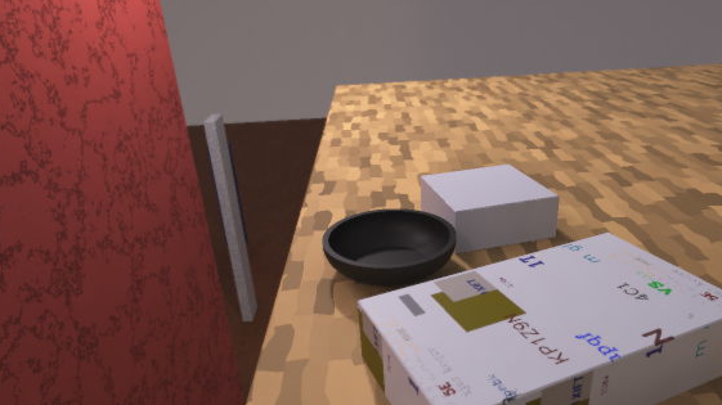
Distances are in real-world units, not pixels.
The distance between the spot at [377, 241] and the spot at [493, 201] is 98 millimeters.
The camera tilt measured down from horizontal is 22°.
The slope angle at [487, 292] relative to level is 0°.
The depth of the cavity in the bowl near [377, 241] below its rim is 24 millimeters.
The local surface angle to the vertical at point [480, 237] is 0°.
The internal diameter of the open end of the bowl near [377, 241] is 91 millimeters.
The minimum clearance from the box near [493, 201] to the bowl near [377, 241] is 4 millimeters.
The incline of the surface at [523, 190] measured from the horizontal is 0°.
